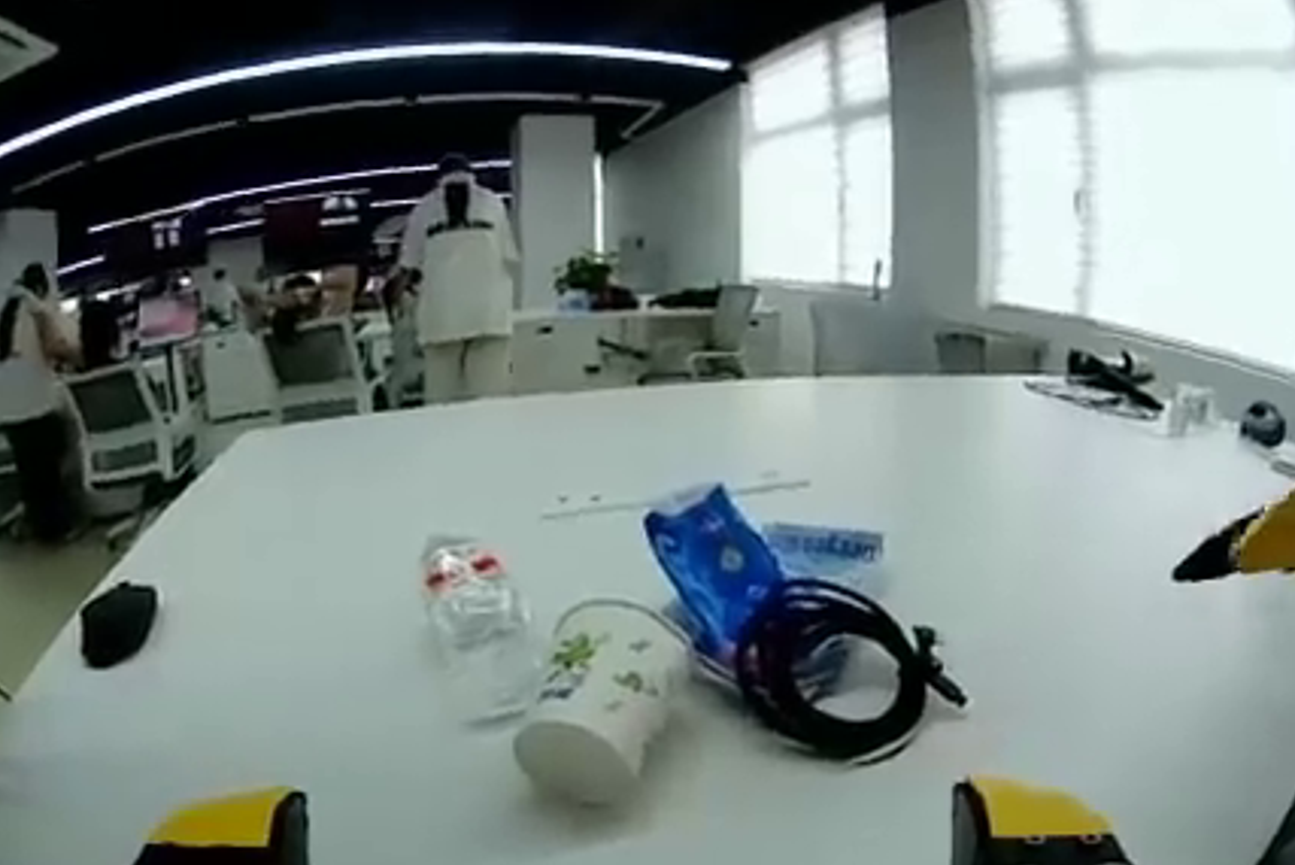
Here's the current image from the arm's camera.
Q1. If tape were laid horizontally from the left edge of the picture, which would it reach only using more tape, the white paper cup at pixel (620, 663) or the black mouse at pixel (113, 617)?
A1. The white paper cup

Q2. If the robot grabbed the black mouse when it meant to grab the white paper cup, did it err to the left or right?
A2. Left

